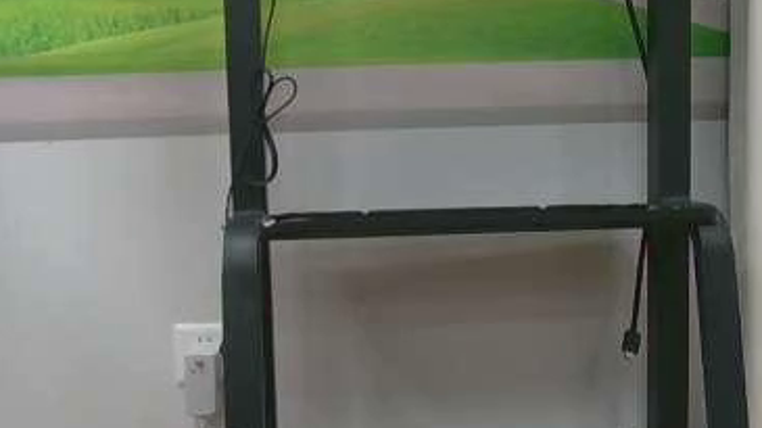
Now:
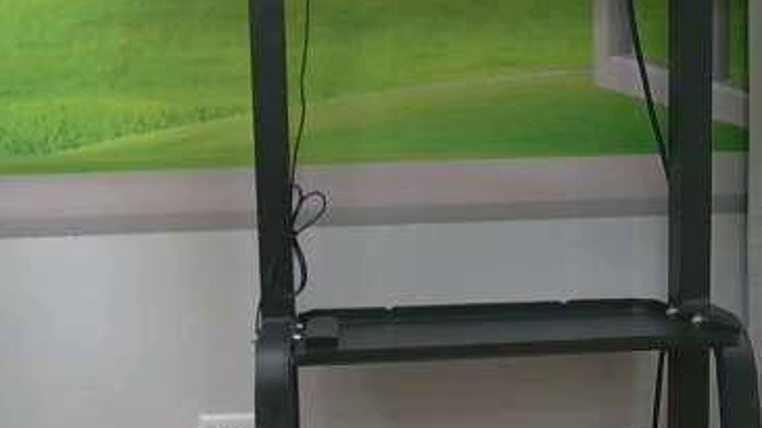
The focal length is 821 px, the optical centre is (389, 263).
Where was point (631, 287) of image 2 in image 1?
[610, 191]
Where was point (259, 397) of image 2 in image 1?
[226, 279]
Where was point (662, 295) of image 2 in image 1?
[642, 198]
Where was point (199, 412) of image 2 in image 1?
[172, 322]
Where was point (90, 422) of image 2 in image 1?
[62, 332]
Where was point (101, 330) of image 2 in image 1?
[72, 237]
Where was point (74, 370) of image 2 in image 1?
[45, 278]
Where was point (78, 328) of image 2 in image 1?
[49, 235]
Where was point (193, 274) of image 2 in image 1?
[166, 180]
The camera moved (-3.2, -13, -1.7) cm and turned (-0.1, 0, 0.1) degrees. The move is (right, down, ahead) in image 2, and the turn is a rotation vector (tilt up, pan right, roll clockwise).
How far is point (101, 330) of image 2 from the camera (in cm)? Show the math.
In image 1: (72, 237)
Lens distortion: small
Without the rotation = (72, 237) rotated by (0.1, 0, -0.1) degrees = (72, 236)
Disparity in y = 236 - 330 = -94 px
Pixels from centre = 236 - 263 = -27 px
Depth = (focal length · move down - pixels from centre · move ahead) / disparity = (821 · (-13) - (-27) · (-1.7)) / (-94) = (-10673 - 45.9) / (-94) = -10718.9 / (-94) = 114.0 cm
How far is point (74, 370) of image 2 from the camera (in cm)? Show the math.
In image 1: (45, 278)
Lens distortion: small
Without the rotation = (45, 278) rotated by (0.1, 0, -0.1) degrees = (45, 277)
Disparity in y = 277 - 370 = -93 px
Pixels from centre = 277 - 263 = 14 px
Depth = (focal length · move down - pixels from centre · move ahead) / disparity = (821 · (-13) - 14 · (-1.7)) / (-93) = (-10673 - (-23.8)) / (-93) = -10649.2 / (-93) = 114.5 cm
